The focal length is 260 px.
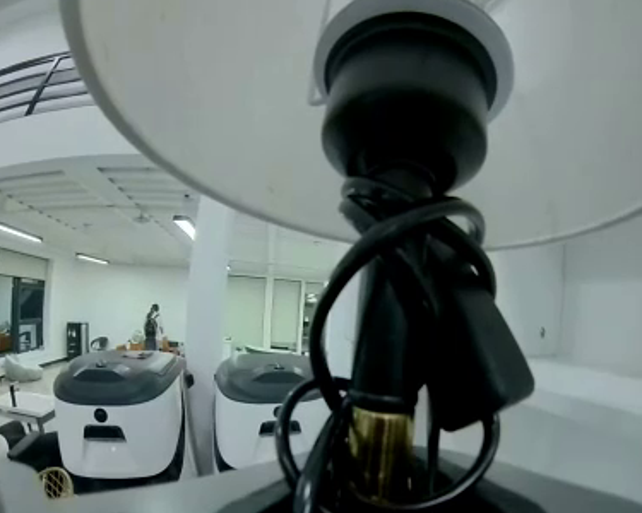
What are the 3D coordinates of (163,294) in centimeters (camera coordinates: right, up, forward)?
(-274.6, -53.9, 442.7)

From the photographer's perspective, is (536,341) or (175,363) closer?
(536,341)

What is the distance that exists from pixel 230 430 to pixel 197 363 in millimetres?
636

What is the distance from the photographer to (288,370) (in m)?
1.001

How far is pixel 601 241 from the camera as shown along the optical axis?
0.768 ft

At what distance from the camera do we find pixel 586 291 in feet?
0.798

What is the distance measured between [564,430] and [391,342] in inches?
17.32

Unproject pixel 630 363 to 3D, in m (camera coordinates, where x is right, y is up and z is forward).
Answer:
(0.370, -0.108, 0.150)

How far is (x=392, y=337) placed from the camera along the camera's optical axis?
0.209 ft

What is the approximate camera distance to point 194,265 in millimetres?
1690

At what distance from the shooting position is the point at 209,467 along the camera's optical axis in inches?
45.62

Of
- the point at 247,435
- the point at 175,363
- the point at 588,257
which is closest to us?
the point at 588,257

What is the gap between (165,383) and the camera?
0.929 meters

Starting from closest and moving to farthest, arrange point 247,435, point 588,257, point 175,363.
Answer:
1. point 588,257
2. point 247,435
3. point 175,363

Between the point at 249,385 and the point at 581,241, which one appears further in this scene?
the point at 249,385

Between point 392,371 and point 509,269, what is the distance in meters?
0.293

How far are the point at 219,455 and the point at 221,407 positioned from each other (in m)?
0.207

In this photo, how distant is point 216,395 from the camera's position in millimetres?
989

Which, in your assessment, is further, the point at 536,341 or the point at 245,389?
the point at 245,389

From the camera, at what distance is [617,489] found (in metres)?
0.098

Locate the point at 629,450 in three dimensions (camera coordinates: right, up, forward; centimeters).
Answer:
(38.0, -22.9, 11.2)

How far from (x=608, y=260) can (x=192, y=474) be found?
1562 millimetres

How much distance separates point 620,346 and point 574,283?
0.120 meters
